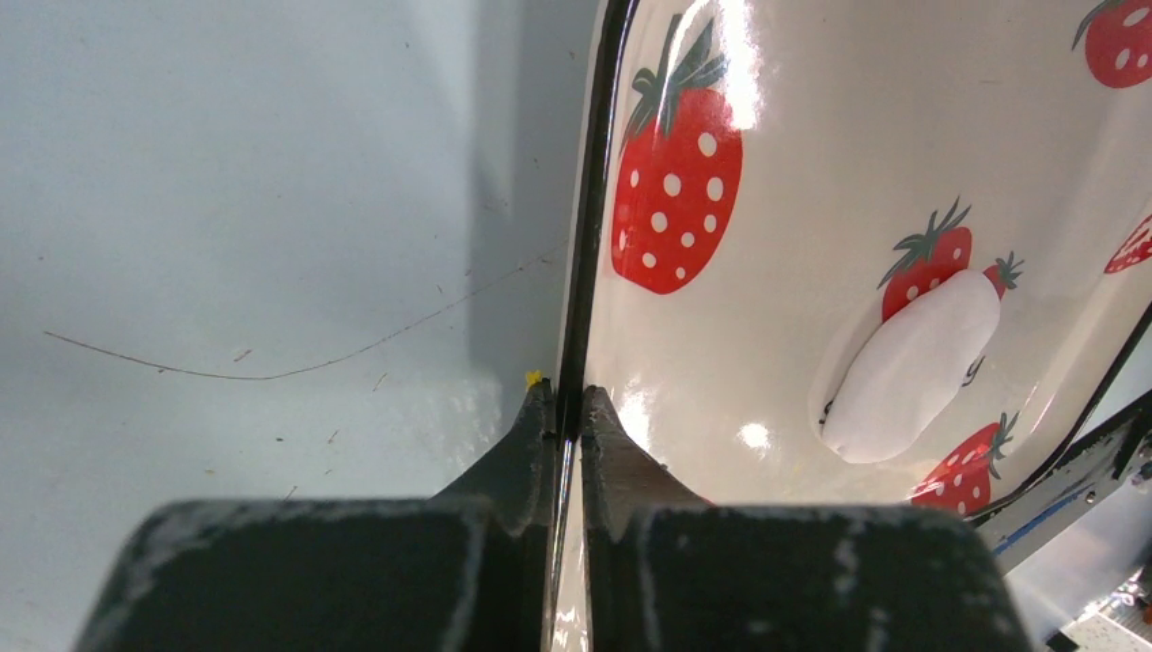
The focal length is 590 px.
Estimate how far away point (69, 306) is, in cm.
9.9
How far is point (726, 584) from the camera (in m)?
0.032
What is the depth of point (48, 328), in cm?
9.9
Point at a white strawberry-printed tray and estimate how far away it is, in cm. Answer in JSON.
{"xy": [870, 146], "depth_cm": 16.2}
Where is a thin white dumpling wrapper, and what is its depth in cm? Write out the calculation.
Position in the image: (921, 349)
Edges: (836, 452), (990, 281)
Apparent size = √((990 - 836)² + (452 - 281)²) = 230 px
Actual size ≈ 8.7 cm
Distance from the camera = focal length × actual size / apparent size = 590 × 8.7 / 230 = 22.3 cm
